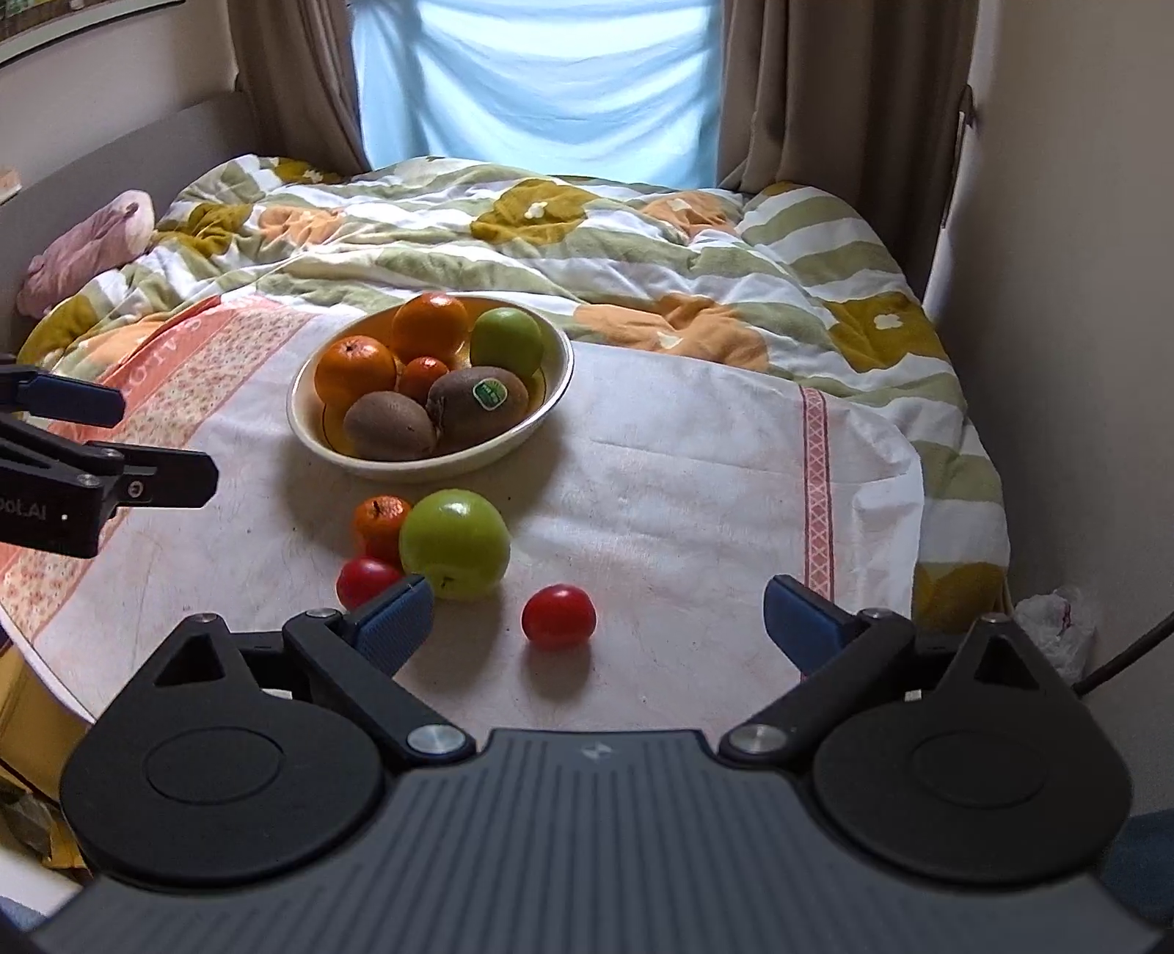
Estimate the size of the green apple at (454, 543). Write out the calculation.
Real size ≈ 5.2 cm
Opposite edges: (454, 489), (454, 599)
Size in pixels = 599 - 489 = 110 px
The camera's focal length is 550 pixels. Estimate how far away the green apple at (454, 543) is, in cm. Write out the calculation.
Distance from the camera = focal length * real size / size in pixels = 550 * 5.2 / 110 = 26.0 cm
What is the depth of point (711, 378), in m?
0.40
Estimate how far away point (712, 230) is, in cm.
103.7
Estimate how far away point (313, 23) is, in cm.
107.8
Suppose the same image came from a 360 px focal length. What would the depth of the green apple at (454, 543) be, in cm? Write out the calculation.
Distance from the camera = focal length * real size / size in pixels = 360 * 5.2 / 110 = 17.0 cm
